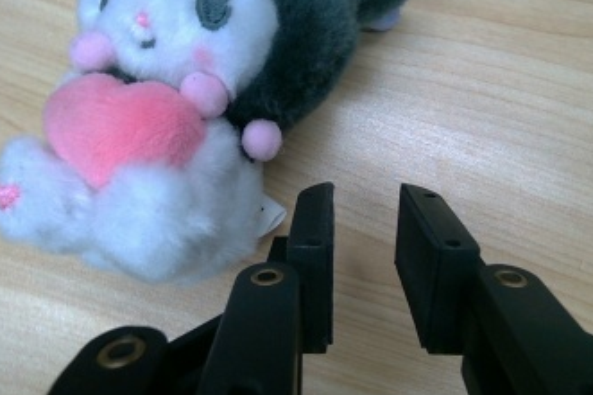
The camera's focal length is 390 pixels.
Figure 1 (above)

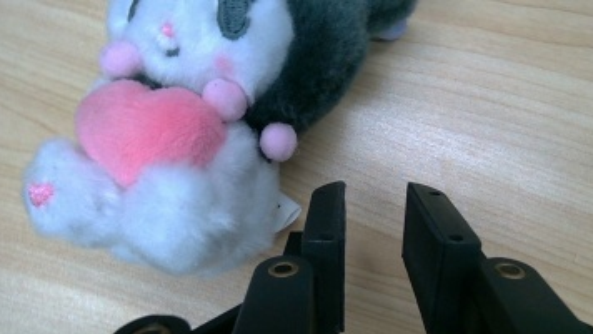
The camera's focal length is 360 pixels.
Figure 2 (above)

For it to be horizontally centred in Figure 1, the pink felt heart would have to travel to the right.
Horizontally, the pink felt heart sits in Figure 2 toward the left.
